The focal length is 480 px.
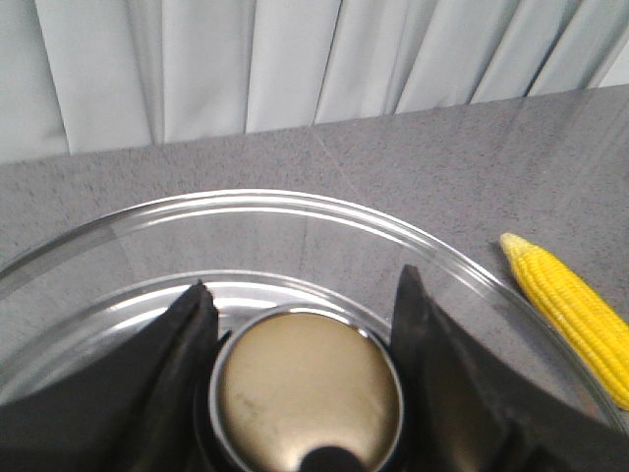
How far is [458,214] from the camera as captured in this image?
53.6cm

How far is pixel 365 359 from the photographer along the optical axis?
0.336 ft

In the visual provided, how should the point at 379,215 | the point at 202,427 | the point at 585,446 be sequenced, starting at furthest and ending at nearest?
the point at 379,215 → the point at 202,427 → the point at 585,446

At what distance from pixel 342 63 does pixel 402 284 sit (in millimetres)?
484

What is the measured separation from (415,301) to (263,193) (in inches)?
4.12

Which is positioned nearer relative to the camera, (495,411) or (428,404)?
(495,411)

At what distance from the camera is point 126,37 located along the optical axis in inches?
17.15

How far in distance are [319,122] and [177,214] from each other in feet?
1.464

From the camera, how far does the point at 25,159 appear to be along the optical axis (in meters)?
0.481

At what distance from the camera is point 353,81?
0.598 meters

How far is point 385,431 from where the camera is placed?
3.62 inches

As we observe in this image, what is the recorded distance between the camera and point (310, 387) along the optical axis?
3.76 inches

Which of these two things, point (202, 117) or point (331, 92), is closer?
point (202, 117)

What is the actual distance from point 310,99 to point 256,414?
527 millimetres

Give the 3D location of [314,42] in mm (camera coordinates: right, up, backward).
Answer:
(0, 187, -528)

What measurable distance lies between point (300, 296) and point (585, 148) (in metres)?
0.625

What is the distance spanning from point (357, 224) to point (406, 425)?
0.117m

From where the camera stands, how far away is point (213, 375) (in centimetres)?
9.6

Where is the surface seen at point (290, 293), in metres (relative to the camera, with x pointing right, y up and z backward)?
(-0.011, -0.035, -0.211)

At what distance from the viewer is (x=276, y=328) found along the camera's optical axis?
106mm

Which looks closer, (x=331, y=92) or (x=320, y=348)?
(x=320, y=348)

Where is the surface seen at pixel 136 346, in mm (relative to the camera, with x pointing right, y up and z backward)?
(-32, -24, -87)

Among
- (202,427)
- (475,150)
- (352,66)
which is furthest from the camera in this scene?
(475,150)
